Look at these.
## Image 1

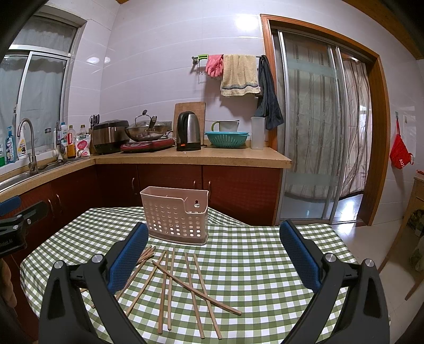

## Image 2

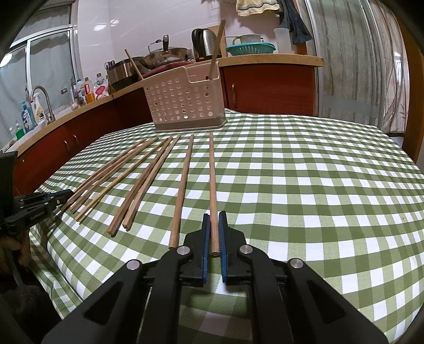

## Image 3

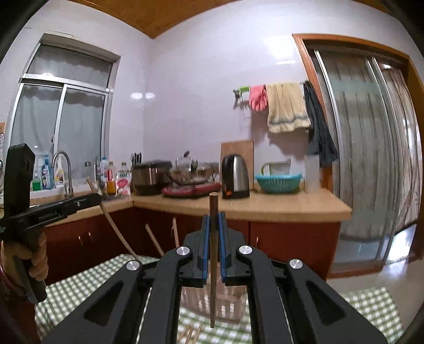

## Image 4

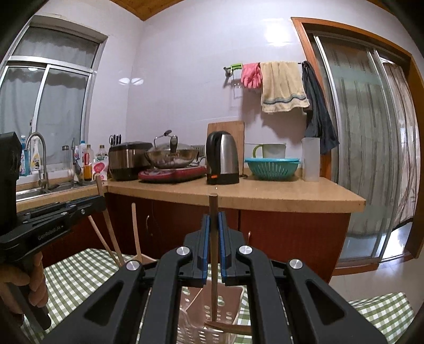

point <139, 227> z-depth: 27.3in
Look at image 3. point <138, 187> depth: 41.5in
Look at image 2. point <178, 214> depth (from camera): 5.7in
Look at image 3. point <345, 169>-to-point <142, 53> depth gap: 18.8in
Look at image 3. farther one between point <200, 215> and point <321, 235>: point <200, 215>
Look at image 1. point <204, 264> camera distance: 14.0in
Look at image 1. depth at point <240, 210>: 31.3in
